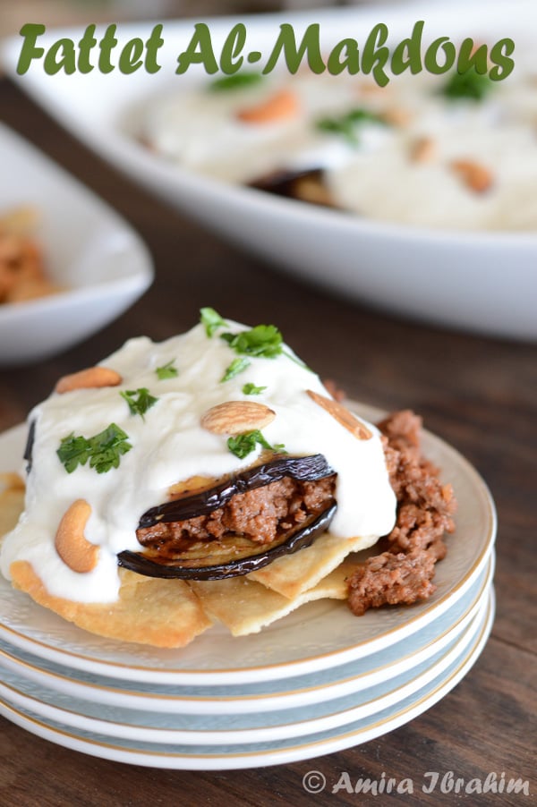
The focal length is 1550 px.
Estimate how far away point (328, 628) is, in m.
0.467
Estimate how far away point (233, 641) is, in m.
0.464
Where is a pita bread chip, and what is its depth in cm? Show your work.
Pixel: (130, 610)
Edge pixels: (13, 585), (210, 623)
Size in pixels = √((210 - 13)² + (623 - 585)²) = 201 px
True size ≈ 6.0 cm
Depth = focal length × true size / size in pixels = 1550 × 6.0 / 201 = 46.3 cm
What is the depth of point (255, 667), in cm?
44.5
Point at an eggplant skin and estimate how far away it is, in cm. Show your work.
Pixel: (230, 565)
Edge pixels: (123, 567), (328, 526)
Size in pixels = √((328 - 123)² + (567 - 526)²) = 209 px
True size ≈ 6.4 cm
Depth = focal length × true size / size in pixels = 1550 × 6.4 / 209 = 47.5 cm
